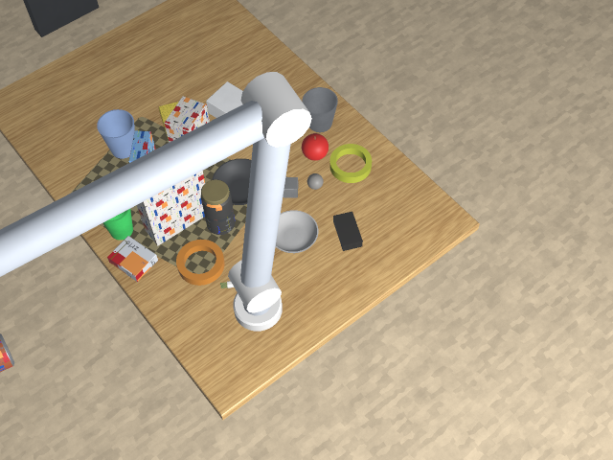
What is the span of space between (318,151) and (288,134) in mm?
719

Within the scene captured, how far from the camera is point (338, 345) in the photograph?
276.3cm

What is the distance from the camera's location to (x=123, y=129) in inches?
84.11

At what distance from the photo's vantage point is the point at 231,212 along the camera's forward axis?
1954 mm

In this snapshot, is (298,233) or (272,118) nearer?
(272,118)

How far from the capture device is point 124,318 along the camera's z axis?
2826 millimetres

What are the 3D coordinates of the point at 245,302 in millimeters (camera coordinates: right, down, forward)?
(-128, 152, 1757)

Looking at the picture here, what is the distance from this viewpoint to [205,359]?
183.6cm

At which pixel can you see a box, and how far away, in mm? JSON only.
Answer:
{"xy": [132, 258], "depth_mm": 1944}

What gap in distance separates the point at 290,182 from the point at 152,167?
770mm

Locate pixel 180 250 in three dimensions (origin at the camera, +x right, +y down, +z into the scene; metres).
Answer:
(-0.294, 0.048, 1.957)

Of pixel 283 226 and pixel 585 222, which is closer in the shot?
pixel 283 226

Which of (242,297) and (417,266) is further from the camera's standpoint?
(417,266)

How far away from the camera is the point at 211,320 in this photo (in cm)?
188.7

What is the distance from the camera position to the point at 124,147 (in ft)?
6.847

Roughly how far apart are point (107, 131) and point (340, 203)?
0.616 m

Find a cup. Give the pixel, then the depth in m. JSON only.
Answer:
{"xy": [320, 105], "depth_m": 2.176}

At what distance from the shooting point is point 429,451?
101.21 inches

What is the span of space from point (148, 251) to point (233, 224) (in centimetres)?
20.8
